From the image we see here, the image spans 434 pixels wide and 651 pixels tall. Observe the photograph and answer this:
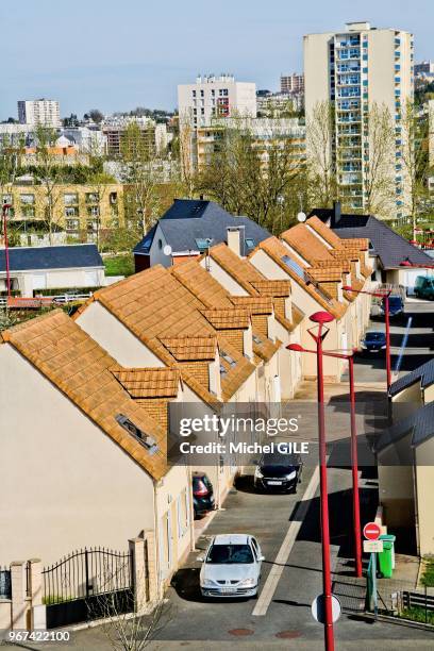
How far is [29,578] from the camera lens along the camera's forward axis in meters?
29.5

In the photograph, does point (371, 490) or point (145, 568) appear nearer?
point (145, 568)

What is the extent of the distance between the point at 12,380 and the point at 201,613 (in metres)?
7.19

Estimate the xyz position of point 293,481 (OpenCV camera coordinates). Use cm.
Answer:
(243, 498, 4256)

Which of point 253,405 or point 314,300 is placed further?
point 314,300

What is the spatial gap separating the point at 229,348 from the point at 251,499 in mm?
7417

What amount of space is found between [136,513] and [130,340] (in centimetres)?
900

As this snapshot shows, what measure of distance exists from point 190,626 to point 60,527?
4.58 m

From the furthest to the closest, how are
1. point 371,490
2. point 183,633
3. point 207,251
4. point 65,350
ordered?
point 207,251 → point 371,490 → point 65,350 → point 183,633

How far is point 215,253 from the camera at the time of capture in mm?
59031

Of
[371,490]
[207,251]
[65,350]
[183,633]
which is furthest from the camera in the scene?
[207,251]

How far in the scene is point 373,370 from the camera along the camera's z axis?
2606 inches

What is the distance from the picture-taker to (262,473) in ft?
141

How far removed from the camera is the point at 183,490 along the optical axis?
118ft

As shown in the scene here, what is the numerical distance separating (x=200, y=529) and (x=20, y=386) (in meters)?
8.71

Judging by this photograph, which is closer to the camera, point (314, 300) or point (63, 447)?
point (63, 447)

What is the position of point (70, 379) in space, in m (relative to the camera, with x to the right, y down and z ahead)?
(-3.61, 1.33, 32.91)

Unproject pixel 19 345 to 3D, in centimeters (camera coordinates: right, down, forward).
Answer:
(-474, 47, 3197)

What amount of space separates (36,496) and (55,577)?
210 cm

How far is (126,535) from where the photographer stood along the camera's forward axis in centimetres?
3216

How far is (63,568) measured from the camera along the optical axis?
104ft

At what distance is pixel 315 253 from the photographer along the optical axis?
249 ft

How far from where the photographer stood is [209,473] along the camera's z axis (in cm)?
4094
